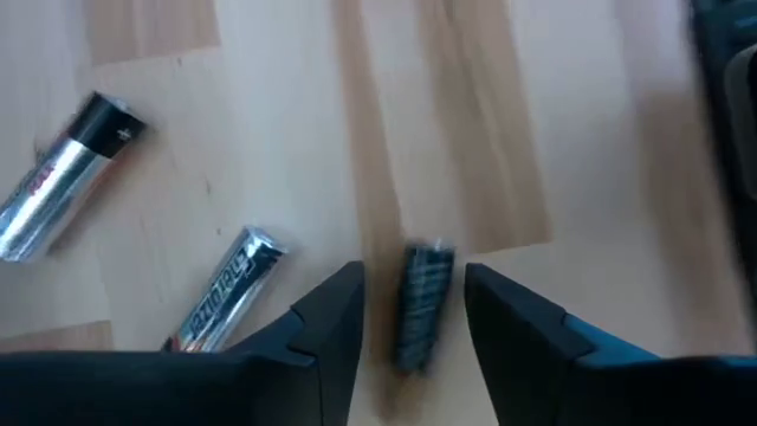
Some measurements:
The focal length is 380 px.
Distance and direction, both horizontal and vertical, from the gripper's aim to the dark battery located at (421, 310)?
Right 0.1 cm / down 0.6 cm.
